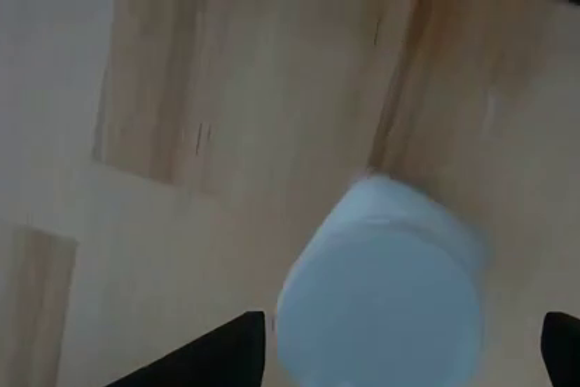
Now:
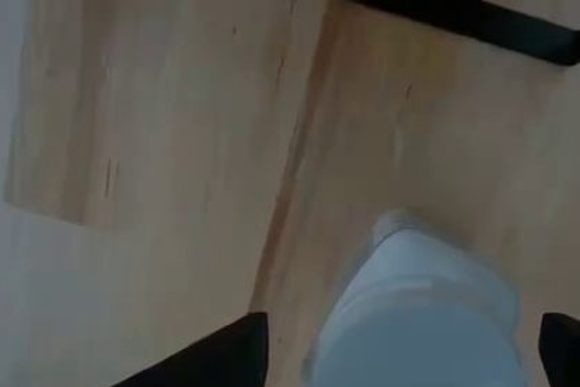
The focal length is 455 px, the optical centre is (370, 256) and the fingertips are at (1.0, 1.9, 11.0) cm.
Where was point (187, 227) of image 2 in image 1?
[276, 190]
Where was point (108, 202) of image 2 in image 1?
[198, 163]
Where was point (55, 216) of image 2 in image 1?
[143, 174]
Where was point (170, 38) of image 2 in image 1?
out of view
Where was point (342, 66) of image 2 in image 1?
[439, 26]
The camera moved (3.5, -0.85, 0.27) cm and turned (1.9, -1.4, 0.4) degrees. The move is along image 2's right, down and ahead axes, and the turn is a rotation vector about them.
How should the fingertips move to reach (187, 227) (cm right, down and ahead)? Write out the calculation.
Match in image 1: (276, 190)
Lens distortion: small
Corrected for the turn = (276, 190) rotated by (-1.9, 1.4, -0.4) degrees = (288, 206)
Shift in x = 288 − 187 = 101 px
Pixels from centre = 288 − 370 = -82 px
Depth = (focal length × move right − pixels from centre × move ahead) / shift = (455 × 3.5 − (-82) × 0.27) / 101 = (1592.5 − (-22.14)) / 101 = 1614.64 / 101 = 16.0 cm
Right of the camera = (x − centre x) × depth / focal length = (187 − 370) × 16.0 / 455 = -6.4 cm
Down from the camera = (y − centre y) × depth / focal length = (227 − 256) × 16.0 / 455 = -1.0 cm
Offset = (right, down, depth) − fingertips = (-6.4, -1.0, 16.0) − (1.0, 1.9, 11.0) = (-7.4, -2.9, 5.0) cm
Between the fingers? no
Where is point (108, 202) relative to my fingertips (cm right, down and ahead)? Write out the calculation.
Match in image 1: (198, 163)
Lens distortion: small
Corrected for the turn = (198, 163) rotated by (-1.9, 1.4, -0.4) degrees = (211, 181)
Shift in x = 211 − 108 = 103 px
Pixels from centre = 211 − 370 = -159 px
Depth = (focal length × move right − pixels from centre × move ahead) / shift = (455 × 3.5 − (-159) × 0.27) / 103 = (1592.5 − (-42.93)) / 103 = 1635.43 / 103 = 15.9 cm
Right of the camera = (x − centre x) × depth / focal length = (108 − 370) × 15.9 / 455 = -9.2 cm
Down from the camera = (y − centre y) × depth / focal length = (202 − 256) × 15.9 / 455 = -1.9 cm
Offset = (right, down, depth) − fingertips = (-9.2, -1.9, 15.9) − (1.0, 1.9, 11.0) = (-10.2, -3.8, 4.9) cm
Between the fingers? no
